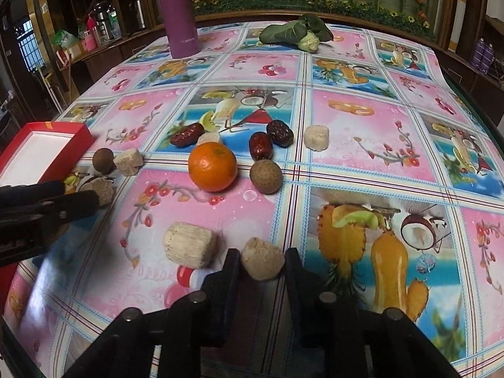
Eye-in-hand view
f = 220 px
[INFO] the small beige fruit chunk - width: 24 mm
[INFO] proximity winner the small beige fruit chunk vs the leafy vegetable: the small beige fruit chunk
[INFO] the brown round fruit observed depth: 143 mm
